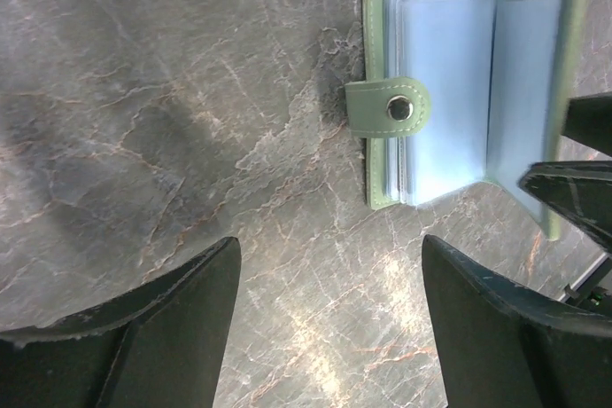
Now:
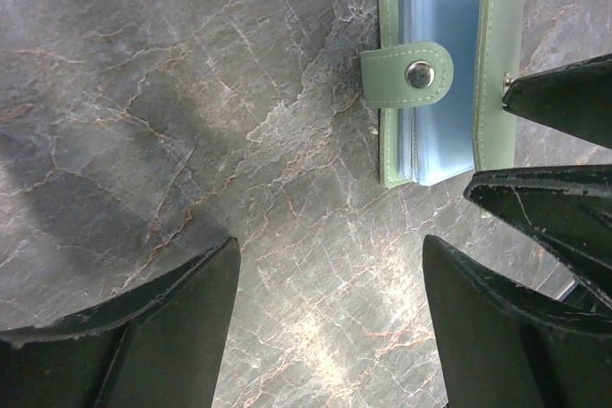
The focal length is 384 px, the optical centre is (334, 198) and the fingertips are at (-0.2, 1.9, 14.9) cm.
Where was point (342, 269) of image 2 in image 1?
[330, 287]
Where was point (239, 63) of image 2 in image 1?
[228, 97]
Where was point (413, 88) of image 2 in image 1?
[393, 120]
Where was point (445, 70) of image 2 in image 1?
[424, 104]
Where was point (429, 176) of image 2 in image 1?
[417, 196]
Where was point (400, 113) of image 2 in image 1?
[387, 138]
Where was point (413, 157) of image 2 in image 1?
[400, 180]
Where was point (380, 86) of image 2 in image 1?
[363, 117]
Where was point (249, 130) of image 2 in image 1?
[238, 159]
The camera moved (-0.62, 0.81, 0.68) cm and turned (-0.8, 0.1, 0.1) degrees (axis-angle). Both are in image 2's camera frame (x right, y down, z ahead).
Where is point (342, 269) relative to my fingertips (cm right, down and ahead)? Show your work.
Same point in image 1: (330, 287)
Lens distortion: small
Corrected for the turn = (330, 287) rotated by (0.8, -0.1, -0.1) degrees = (329, 281)
Shift in x = 329 − 342 = -13 px
Pixels from centre = 329 − 334 = -5 px
Depth = (focal length × move right − pixels from centre × move ahead) ÷ shift = (384 × (-0.62) − (-5) × 0.68) ÷ (-13) = (-238.08 − (-3.4)) ÷ (-13) = -234.68 ÷ (-13) = 18.1 cm
Right of the camera = (x − centre x) × depth ÷ focal length = (342 − 334) × 18.1 ÷ 384 = 0.4 cm
Down from the camera = (y − centre y) × depth ÷ focal length = (269 − 198) × 18.1 ÷ 384 = 3.3 cm
From the fingertips = (right, down, depth) − fingertips = (0.4, 3.3, 18.1) − (-0.2, 1.9, 14.9) = (0.6, 1.4, 3.2) cm
Between the fingers? no
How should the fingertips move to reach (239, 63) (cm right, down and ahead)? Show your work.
Same point in image 1: (228, 97)
Lens distortion: small
Corrected for the turn = (228, 97) rotated by (0.8, -0.1, -0.1) degrees = (227, 91)
Shift in y = 91 − 63 = 28 px
Pixels from centre = 91 − 198 = -107 px
Depth = (focal length × move down − pixels from centre × move ahead) ÷ shift = (384 × 0.81 − (-107) × 0.68) ÷ 28 = (311.04 − (-72.76)) ÷ 28 = 383.8 ÷ 28 = 13.7 cm
Right of the camera = (x − centre x) × depth ÷ focal length = (239 − 334) × 13.7 ÷ 384 = -3.4 cm
Down from the camera = (y − centre y) × depth ÷ focal length = (63 − 198) × 13.7 ÷ 384 = -4.8 cm
From the fingertips = (right, down, depth) − fingertips = (-3.4, -4.8, 13.7) − (-0.2, 1.9, 14.9) = (-3.2, -6.7, -1.2) cm
Between the fingers? no
